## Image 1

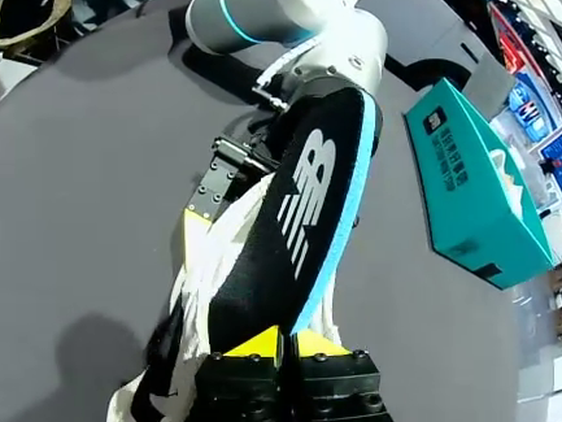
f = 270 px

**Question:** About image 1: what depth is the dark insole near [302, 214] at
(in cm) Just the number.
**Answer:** 12.5

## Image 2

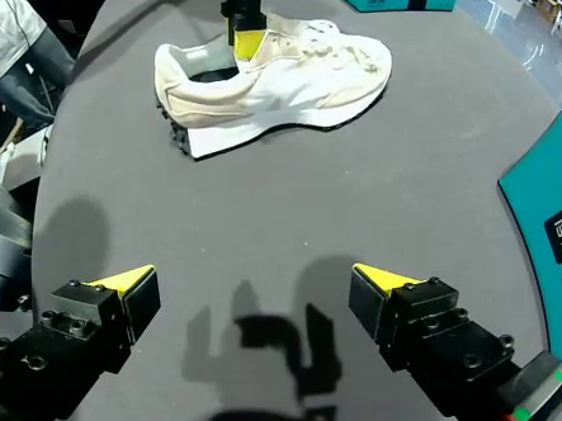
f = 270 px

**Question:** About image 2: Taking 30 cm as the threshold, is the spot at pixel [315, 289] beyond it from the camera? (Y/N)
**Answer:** N.

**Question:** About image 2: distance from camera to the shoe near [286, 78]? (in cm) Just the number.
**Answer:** 23.6

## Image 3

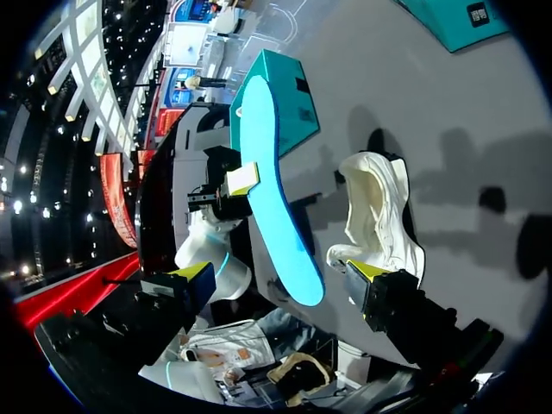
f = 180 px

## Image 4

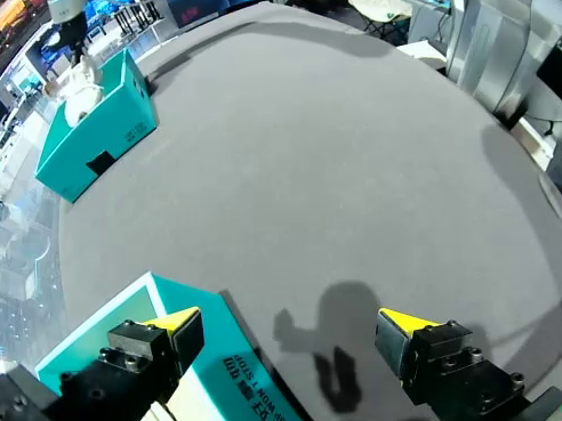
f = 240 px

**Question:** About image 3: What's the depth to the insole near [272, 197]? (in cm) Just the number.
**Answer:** 16.4

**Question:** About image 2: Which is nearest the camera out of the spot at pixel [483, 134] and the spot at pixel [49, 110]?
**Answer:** spot at pixel [483, 134]

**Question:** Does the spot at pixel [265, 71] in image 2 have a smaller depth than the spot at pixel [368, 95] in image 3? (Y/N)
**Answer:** Y.

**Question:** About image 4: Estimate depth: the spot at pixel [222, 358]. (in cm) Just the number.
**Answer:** 17.4

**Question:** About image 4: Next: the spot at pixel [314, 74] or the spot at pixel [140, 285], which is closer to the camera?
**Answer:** spot at pixel [140, 285]

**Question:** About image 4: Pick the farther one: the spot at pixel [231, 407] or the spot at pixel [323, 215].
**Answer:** spot at pixel [323, 215]

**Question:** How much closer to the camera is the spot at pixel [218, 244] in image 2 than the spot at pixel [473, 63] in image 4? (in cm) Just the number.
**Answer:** 21.6

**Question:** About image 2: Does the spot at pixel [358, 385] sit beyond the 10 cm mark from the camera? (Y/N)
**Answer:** Y.

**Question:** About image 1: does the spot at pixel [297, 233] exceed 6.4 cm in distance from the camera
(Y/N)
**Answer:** Y.

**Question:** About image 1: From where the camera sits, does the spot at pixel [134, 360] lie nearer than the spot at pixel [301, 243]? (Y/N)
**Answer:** N.

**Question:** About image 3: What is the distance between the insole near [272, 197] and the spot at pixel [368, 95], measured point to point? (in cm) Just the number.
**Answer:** 33.5

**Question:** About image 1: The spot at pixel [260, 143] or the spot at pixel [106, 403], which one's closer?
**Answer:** spot at pixel [106, 403]

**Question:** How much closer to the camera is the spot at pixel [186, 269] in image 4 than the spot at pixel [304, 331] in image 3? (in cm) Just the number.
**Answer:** 79.0

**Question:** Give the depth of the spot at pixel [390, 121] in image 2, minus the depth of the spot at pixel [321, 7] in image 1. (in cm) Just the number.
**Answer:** 7.2

